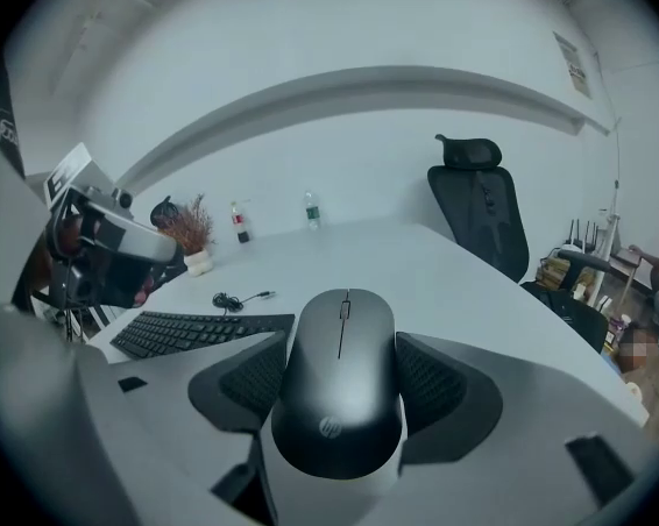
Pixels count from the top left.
How far from the camera would you say point (x=474, y=150) is?
1) 514 millimetres
2) 2292 millimetres
3) 1086 millimetres
1

please estimate depth for point (x=246, y=210)
1) 1777 millimetres
2) 963 millimetres
3) 3278 millimetres
2

Does the camera see point (x=371, y=398) at a greater distance than point (x=438, y=168)?
1) Yes
2) No
2

point (x=411, y=142) vs point (x=211, y=349), which is further away
1) point (x=211, y=349)
2) point (x=411, y=142)
2

